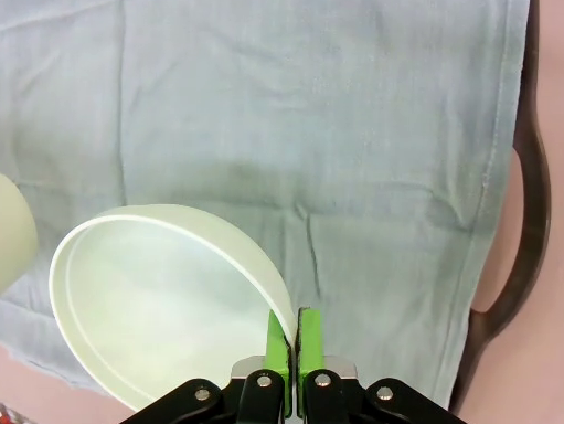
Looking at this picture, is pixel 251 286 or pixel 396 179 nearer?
pixel 251 286

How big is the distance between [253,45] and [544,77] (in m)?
0.143

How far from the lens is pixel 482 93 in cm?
15.8

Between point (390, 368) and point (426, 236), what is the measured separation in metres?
0.079

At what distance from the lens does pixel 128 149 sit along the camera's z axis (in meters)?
0.214

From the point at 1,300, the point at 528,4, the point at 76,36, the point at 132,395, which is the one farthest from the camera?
the point at 1,300

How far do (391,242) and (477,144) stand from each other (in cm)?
6.4

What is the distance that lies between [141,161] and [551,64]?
0.728 ft

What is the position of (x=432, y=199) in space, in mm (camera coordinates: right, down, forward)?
(72, -6, 184)

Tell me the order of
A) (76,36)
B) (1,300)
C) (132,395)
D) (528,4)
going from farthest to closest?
(1,300) > (76,36) > (132,395) > (528,4)

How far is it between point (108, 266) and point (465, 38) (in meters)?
0.188

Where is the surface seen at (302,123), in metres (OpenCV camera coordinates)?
(0.010, -0.042, 0.187)

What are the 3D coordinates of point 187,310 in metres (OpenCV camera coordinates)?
(-0.044, 0.046, 0.181)

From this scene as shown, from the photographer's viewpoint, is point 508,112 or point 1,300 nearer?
point 508,112

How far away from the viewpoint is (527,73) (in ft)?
0.463

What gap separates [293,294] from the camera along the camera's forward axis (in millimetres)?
216

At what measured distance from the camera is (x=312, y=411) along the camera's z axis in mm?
94

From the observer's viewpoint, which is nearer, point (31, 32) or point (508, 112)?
point (508, 112)

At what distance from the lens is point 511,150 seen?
0.156 m

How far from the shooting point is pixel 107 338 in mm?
179

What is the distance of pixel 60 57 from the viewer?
20.4 centimetres

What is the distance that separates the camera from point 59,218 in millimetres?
246

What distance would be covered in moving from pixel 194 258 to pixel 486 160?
13.7cm
